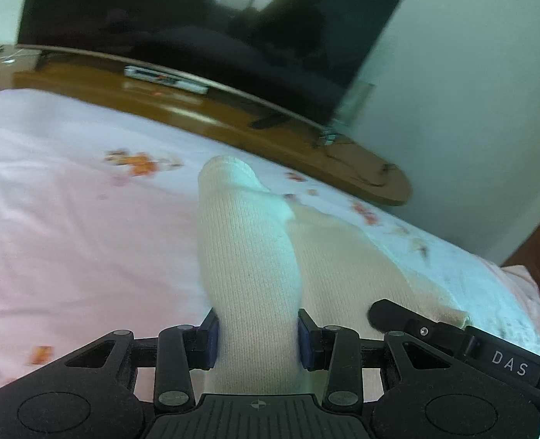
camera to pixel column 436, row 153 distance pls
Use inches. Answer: 46.6 in
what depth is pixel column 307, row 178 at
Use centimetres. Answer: 51.0 cm
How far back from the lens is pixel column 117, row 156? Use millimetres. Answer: 323 mm
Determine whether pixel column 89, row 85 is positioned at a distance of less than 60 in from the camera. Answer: yes
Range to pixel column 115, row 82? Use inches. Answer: 28.9 in
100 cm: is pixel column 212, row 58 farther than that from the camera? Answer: no
